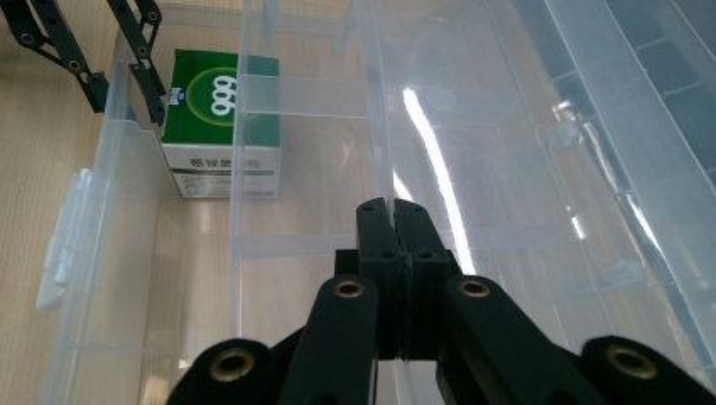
* **camera distance point x=70, y=196 minus point x=642, y=380:** 139 mm
* **closer to viewer point x=119, y=98 vs point x=24, y=115:** Point x=119, y=98
* **point x=642, y=380 to point x=70, y=196 dist:** 238 mm
* **point x=189, y=83 depth from viewpoint:** 254 mm
* **point x=161, y=218 z distance from camera:** 290 mm
* **distance camera to point x=200, y=183:** 279 mm
